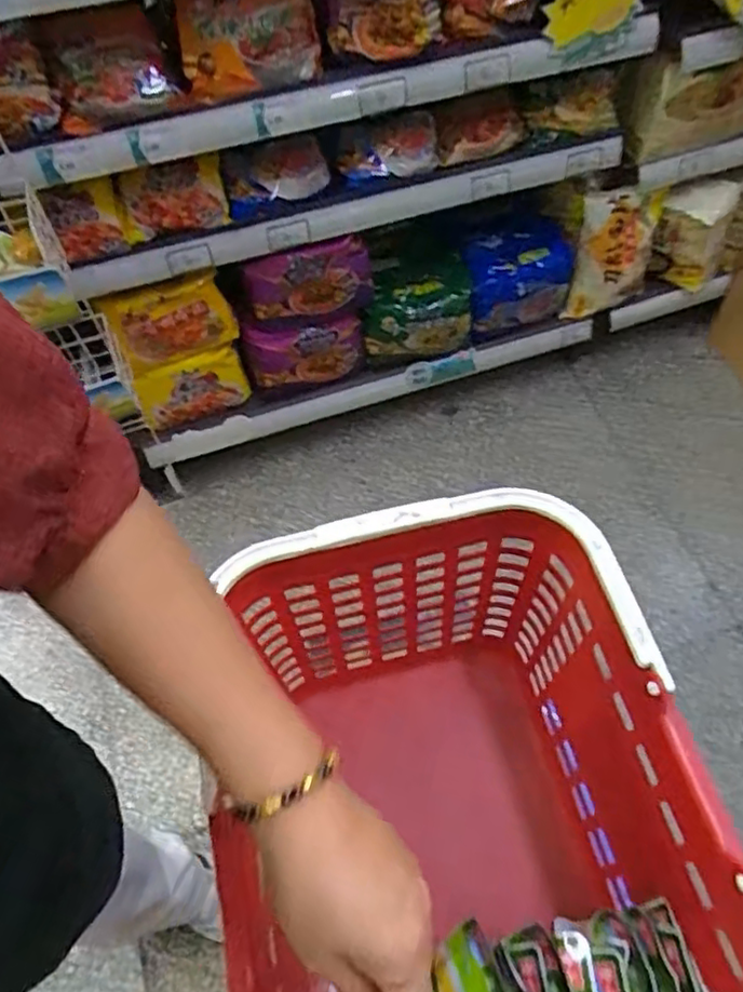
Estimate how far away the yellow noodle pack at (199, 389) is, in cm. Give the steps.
Opposite edges: (138, 408), (245, 372)
Actual size ≈ 19.6 cm
Apparent size = √((245 − 138)² + (408 − 372)²) = 113 px
Focal length ≈ 700 px
Depth = focal length × actual size ÷ apparent size = 700 × 19.6 ÷ 113 = 121.4 cm
